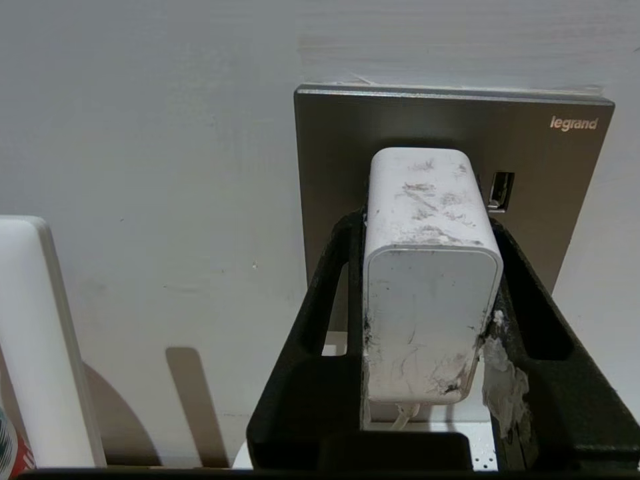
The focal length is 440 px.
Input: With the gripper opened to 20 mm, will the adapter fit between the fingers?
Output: no
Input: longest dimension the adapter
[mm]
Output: 70
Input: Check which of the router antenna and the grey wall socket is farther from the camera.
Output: grey wall socket
